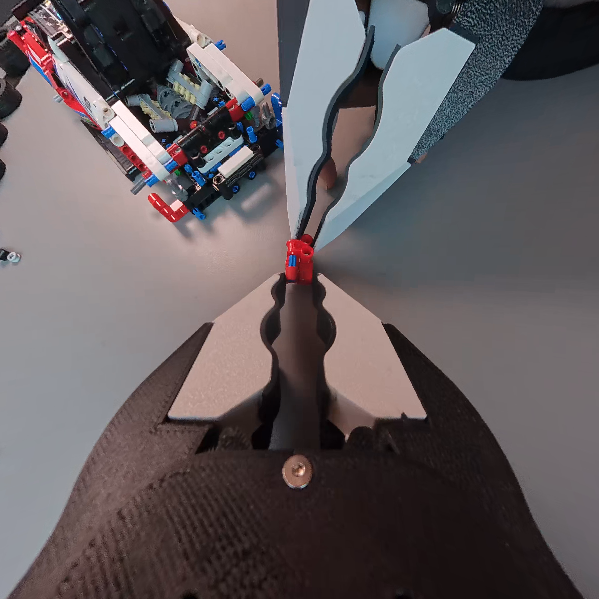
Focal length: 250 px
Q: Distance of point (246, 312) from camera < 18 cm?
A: Yes
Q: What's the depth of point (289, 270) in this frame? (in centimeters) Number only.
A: 14.4
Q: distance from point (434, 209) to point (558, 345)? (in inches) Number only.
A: 3.8
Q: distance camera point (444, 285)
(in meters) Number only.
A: 0.143
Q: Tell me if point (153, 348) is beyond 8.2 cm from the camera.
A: Yes
